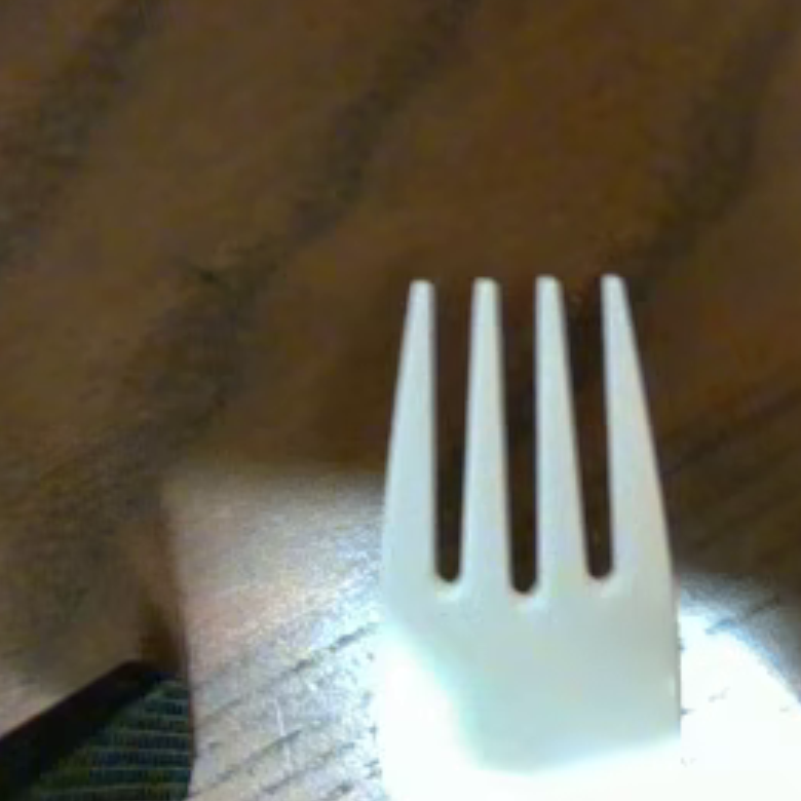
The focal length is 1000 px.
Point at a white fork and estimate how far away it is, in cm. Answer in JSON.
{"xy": [528, 676], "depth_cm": 8.6}
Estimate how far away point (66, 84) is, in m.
0.078
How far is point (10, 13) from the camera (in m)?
0.076
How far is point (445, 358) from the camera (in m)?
0.083
